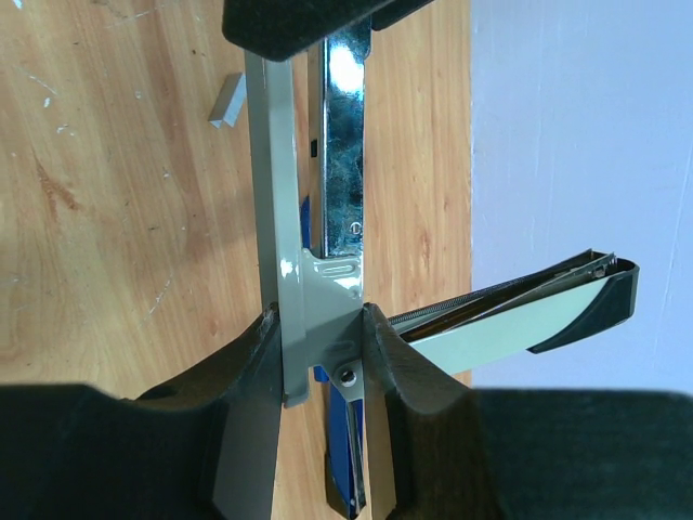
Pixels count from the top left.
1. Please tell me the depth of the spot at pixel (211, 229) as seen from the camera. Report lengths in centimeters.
24.5
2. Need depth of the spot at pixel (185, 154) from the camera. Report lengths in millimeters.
225
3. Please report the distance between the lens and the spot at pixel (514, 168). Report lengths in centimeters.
54.6
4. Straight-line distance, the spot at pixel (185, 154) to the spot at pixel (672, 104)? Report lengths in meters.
0.483
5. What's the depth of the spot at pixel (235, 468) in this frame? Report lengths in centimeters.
6.7
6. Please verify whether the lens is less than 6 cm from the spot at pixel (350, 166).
No.
